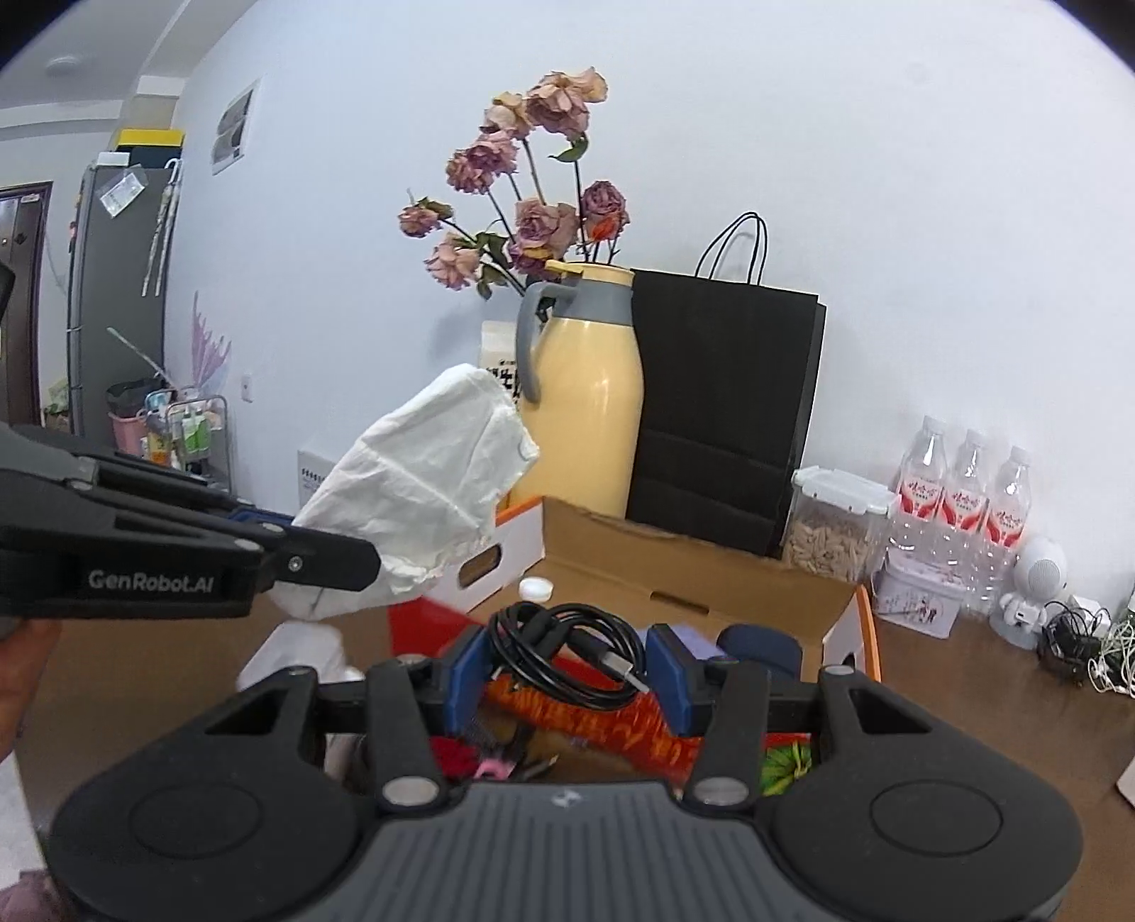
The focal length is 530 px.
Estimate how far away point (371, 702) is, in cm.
7.8
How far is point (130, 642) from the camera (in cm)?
31.0
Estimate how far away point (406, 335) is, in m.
1.010
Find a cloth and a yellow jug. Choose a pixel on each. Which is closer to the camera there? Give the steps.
Cloth: pixel (419, 484), depth ≈ 18.0 cm
Yellow jug: pixel (581, 376), depth ≈ 53.3 cm
Comparison: 18.0 < 53.3
Answer: cloth
